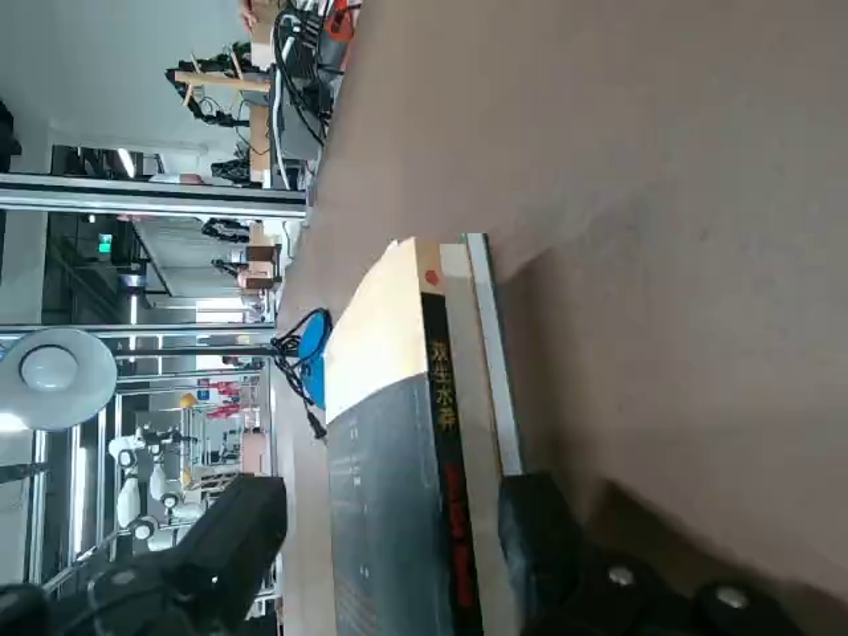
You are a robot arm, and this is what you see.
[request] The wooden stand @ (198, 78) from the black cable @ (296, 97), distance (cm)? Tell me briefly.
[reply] Approximately 93.1cm.
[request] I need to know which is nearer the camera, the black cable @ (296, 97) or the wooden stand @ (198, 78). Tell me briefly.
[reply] The black cable.
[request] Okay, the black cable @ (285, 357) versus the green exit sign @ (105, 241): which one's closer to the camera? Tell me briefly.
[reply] The black cable is closest.
